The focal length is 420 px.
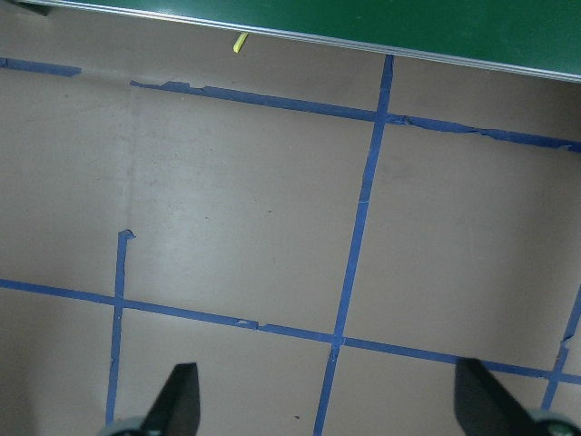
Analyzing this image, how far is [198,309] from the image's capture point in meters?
0.472

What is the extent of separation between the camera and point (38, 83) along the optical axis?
0.430 metres

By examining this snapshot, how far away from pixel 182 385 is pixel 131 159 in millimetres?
359

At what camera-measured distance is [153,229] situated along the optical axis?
1.494ft

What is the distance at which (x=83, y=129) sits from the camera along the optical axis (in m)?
0.437

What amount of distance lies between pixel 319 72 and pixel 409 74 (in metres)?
0.088

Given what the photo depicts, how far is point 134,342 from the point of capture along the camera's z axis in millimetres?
486

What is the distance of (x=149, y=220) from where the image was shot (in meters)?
0.453

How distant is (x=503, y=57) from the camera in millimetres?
324

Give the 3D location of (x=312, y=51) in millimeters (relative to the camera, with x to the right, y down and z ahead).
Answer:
(18, -161, 407)

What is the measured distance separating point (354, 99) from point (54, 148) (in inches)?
12.47

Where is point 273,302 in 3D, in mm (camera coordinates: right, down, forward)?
(-23, 93, 464)

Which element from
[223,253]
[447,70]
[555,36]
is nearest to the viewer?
[555,36]

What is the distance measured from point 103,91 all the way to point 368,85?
10.50 inches

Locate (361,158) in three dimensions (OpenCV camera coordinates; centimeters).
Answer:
(6.8, -6.0, 42.5)

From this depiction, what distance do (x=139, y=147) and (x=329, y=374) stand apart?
1.066ft

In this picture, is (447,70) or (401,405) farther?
(401,405)

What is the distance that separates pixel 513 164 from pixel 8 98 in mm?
521

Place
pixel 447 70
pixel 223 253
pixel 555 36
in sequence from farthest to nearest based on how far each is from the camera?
pixel 223 253
pixel 447 70
pixel 555 36

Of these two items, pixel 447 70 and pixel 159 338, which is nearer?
pixel 447 70

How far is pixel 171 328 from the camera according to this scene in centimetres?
47.9

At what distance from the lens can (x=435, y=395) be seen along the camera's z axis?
0.476 meters
